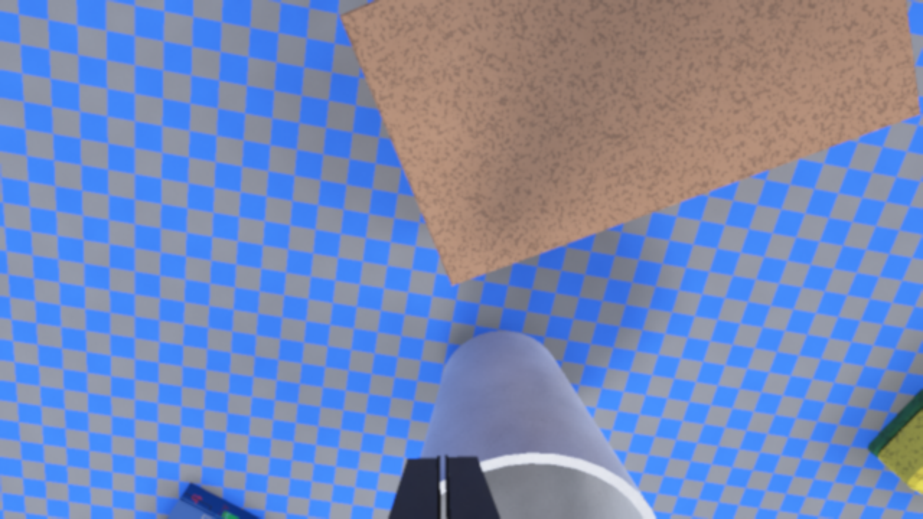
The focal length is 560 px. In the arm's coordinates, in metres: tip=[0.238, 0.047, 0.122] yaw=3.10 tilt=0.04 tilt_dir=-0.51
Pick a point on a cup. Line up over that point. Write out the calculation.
Cup: at (527, 423)
Going straight down, the gripper lands at: (448, 275)
Gap right in the image ≈ 0.023 m
Gap up in the image ≈ -0.016 m
Image right, in the arm's axes = (cos(yaw), sin(yaw)) = (cos(3.10), sin(3.10)) = (-0.999, 0.042)
Image up, in the arm's axes = (-sin(yaw), cos(yaw)) = (-0.042, -0.999)
Move = gap right × image right + gap up × image up = 0.023 × (-0.999, 0.042) + (-0.016) × (-0.042, -0.999) = (-0.022, 0.017) m
New position = tip + move = (0.238, 0.047) + (-0.022, 0.017) = (0.216, 0.064) m
Distance to move = √((-0.022)² + 0.017²) = 0.028 m
Lined up already (within 0.02 m)? 0.028 ≥ 0.02, so no
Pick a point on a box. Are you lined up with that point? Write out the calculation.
Box: at (613, 105)
Going straight down, the gripper lands at: (448, 275)
Gap right in the image ≈ 0.049 m
Gap up in the image ≈ 0.072 m
Image right, in the arm's axes = (cos(yaw), sin(yaw)) = (cos(3.10), sin(3.10)) = (-0.999, 0.042)
Image up, in the arm's axes = (-sin(yaw), cos(yaw)) = (-0.042, -0.999)
Move = gap right × image right + gap up × image up = 0.049 × (-0.999, 0.042) + 0.072 × (-0.042, -0.999) = (-0.052, -0.070) m
New position = tip + move = (0.238, 0.047) + (-0.052, -0.070) = (0.186, -0.023) m
Distance to move = √((-0.052)² + (-0.070)²) = 0.087 m
Lined up (within 0.02 m)? 0.087 ≥ 0.02, so no
